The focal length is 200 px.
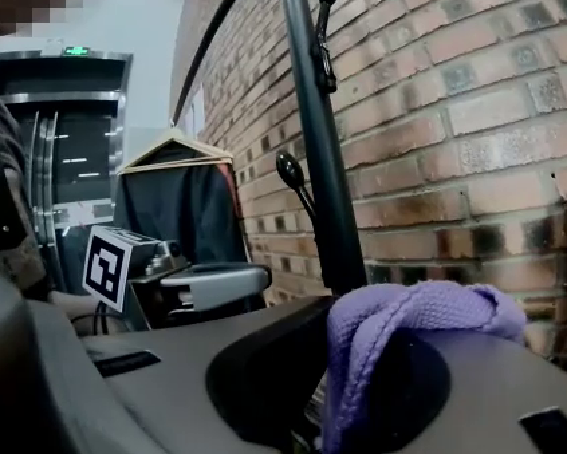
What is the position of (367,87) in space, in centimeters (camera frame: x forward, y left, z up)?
(29.0, -14.3, 25.3)

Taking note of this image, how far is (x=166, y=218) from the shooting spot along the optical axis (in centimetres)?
72.2

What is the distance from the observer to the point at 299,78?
0.409 feet

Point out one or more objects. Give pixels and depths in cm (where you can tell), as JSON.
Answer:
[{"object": "hanger", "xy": [180, 164]}, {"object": "pole", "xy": [319, 143], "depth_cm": 12.5}]

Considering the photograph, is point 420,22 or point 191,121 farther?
point 191,121

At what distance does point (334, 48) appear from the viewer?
1.056 ft

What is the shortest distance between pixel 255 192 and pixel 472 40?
26.51 inches

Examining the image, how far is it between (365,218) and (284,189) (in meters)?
0.257

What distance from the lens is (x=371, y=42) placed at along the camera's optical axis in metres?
0.255

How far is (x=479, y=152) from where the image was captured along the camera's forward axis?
180 millimetres

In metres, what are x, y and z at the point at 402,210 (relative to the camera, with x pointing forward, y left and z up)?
(0.298, -0.196, 0.022)

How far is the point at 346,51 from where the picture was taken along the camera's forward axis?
0.995 ft

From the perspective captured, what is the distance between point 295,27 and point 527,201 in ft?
1.122

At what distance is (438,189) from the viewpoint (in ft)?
0.790

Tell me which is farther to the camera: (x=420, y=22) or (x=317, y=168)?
(x=420, y=22)

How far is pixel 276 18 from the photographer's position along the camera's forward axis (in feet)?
1.467

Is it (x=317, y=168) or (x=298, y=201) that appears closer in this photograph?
(x=317, y=168)

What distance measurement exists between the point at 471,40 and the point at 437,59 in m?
0.061
